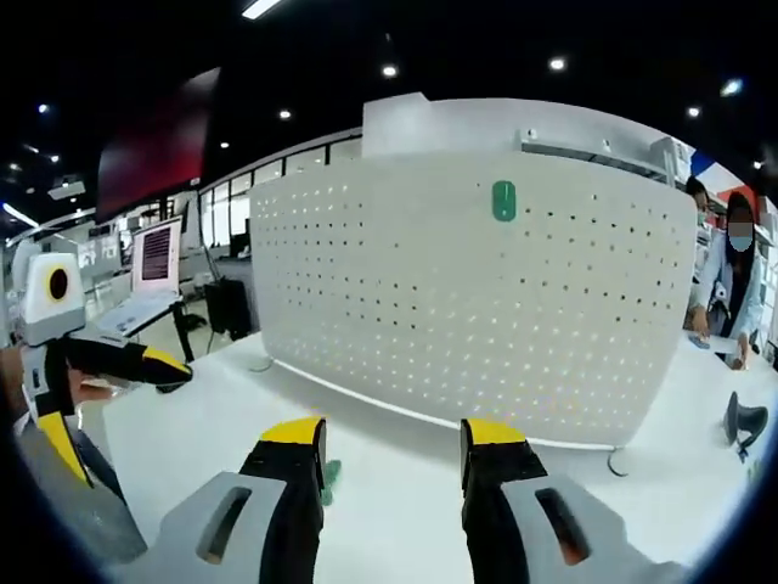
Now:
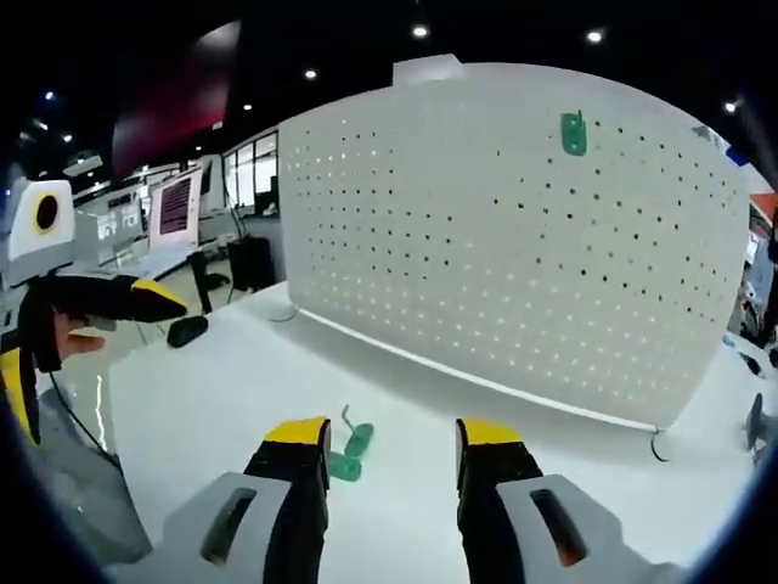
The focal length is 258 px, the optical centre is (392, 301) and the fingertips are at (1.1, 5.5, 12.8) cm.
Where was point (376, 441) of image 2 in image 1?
[345, 477]
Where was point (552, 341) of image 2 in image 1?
[516, 370]
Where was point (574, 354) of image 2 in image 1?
[538, 380]
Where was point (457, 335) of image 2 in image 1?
[426, 373]
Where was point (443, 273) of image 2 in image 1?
[407, 319]
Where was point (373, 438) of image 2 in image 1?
[342, 474]
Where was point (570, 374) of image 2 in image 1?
[537, 397]
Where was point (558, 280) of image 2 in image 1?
[514, 319]
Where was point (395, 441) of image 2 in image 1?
[366, 478]
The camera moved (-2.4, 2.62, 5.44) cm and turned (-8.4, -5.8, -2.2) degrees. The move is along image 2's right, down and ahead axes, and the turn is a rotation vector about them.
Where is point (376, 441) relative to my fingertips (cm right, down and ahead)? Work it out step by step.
In image 1: (345, 477)
Lens distortion: too large to triangulate
Depth ≈ 24.0 cm
Right of the camera ≈ -1.7 cm
Down from the camera ≈ 14.6 cm
Offset = (right, down, depth) - fingertips = (-1.7, 14.6, 24.0) - (1.1, 5.5, 12.8) = (-2.8, 9.1, 11.2) cm
Would closing now pinch that exact spot? no
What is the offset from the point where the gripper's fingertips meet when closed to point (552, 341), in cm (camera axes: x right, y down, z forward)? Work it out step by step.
In image 1: (516, 370)
Lens distortion: too large to triangulate
Depth ≈ 24.7 cm
Right of the camera ≈ 17.9 cm
Down from the camera ≈ 4.5 cm
Offset = (right, down, depth) - fingertips = (17.9, 4.5, 24.7) - (1.1, 5.5, 12.8) = (16.8, -1.0, 11.9) cm
Would closing now pinch that exact spot? no
